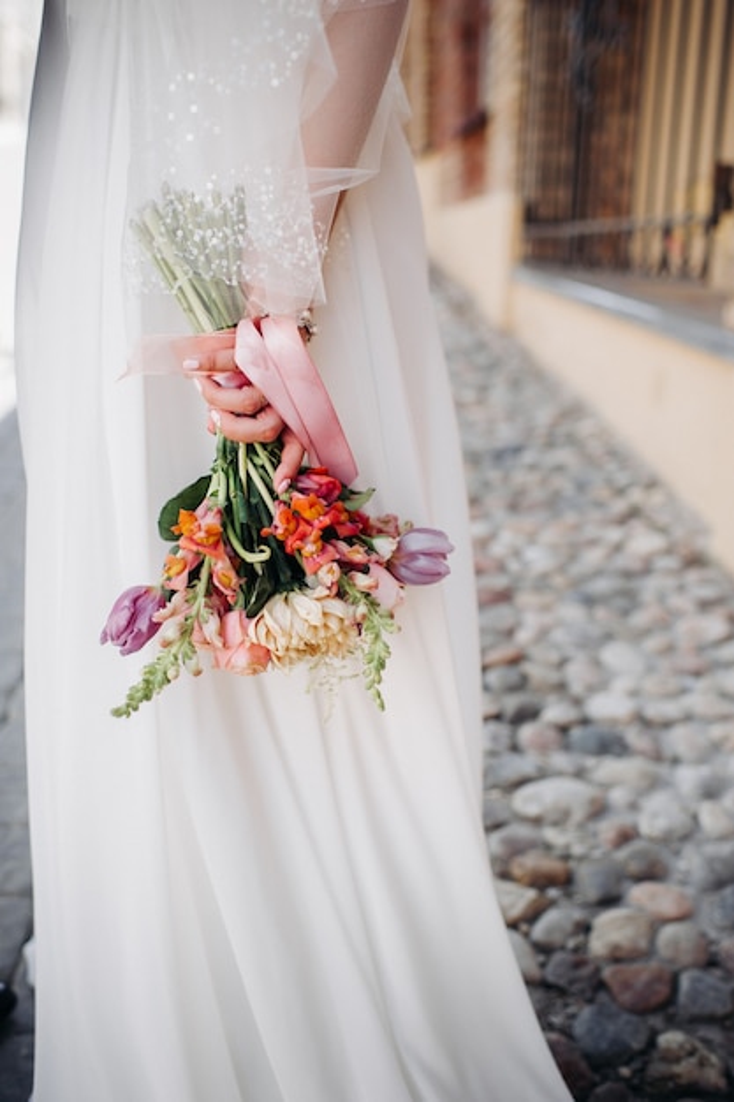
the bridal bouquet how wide 10.0 in
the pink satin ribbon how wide 1.7 in
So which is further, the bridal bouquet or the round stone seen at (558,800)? the round stone
